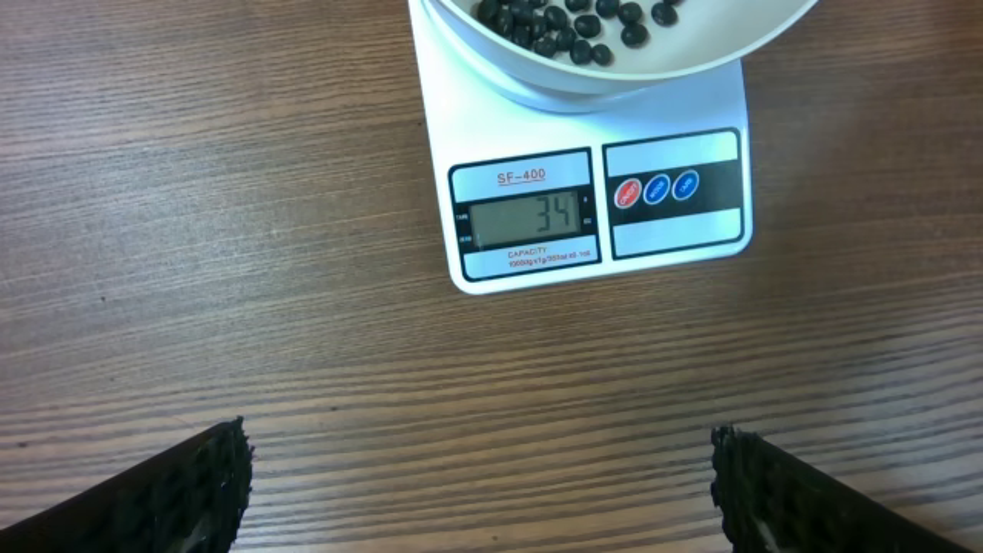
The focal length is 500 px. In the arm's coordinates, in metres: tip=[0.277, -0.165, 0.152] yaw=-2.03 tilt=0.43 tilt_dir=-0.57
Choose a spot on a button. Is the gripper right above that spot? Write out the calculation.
Button: at (687, 182)
Spot straight below the gripper: (474, 333)
Error right in the picture ≈ 0.102 m
Error up in the picture ≈ 0.076 m
Picture right, in the arm's axes = (cos(yaw), sin(yaw)) = (cos(-2.03), sin(-2.03)) = (-0.443, -0.896)
Picture up, in the arm's axes = (-sin(yaw), cos(yaw)) = (0.896, -0.443)
Move = error right × picture right + error up × picture up = 0.102 × (-0.443, -0.896) + 0.076 × (0.896, -0.443) = (0.023, -0.125) m
New position = tip + move = (0.277, -0.165) + (0.023, -0.125) = (0.300, -0.290) m
Length of the move = √(0.023² + (-0.125)²) = 0.127 m
Lined up (within 0.02 m)? 0.127 ≥ 0.02, so no
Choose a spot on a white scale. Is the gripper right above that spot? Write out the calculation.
White scale: at (595, 183)
Spot straight below the gripper: (474, 333)
Error right in the picture ≈ 0.057 m
Error up in the picture ≈ 0.075 m
Picture right, in the arm's axes = (cos(yaw), sin(yaw)) = (cos(-2.03), sin(-2.03)) = (-0.443, -0.896)
Picture up, in the arm's axes = (-sin(yaw), cos(yaw)) = (0.896, -0.443)
Move = error right × picture right + error up × picture up = 0.057 × (-0.443, -0.896) + 0.075 × (0.896, -0.443) = (0.042, -0.084) m
New position = tip + move = (0.277, -0.165) + (0.042, -0.084) = (0.319, -0.249) m
Length of the move = √(0.042² + (-0.084)²) = 0.094 m
Lined up (within 0.02 m)? 0.094 ≥ 0.02, so no
